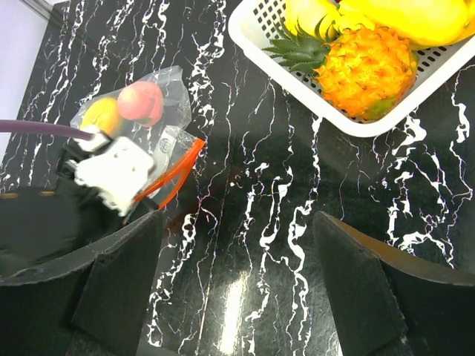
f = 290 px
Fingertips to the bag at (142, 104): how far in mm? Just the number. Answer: 397
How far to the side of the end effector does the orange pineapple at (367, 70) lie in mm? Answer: right: 140
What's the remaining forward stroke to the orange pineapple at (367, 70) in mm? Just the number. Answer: 209
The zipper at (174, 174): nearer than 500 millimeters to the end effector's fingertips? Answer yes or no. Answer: yes
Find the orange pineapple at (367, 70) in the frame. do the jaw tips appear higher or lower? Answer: lower
